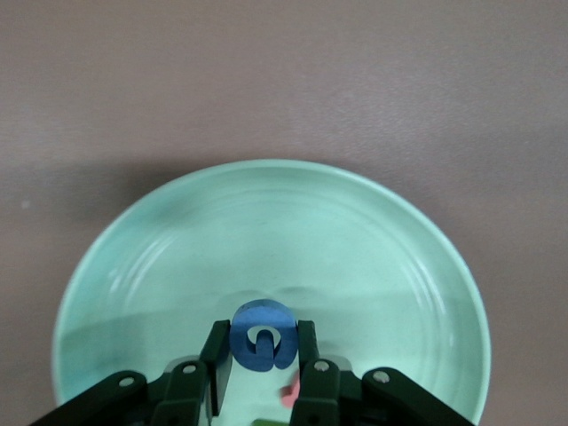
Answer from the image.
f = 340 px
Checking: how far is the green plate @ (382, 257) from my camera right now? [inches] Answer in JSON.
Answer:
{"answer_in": 6.7}
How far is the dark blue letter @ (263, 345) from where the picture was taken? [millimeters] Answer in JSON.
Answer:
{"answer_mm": 152}
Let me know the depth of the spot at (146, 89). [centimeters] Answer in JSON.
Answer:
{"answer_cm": 16.1}
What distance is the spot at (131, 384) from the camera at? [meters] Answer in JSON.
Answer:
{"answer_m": 0.107}
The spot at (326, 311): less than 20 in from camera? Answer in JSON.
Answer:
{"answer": true}
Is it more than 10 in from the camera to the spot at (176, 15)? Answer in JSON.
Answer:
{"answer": false}
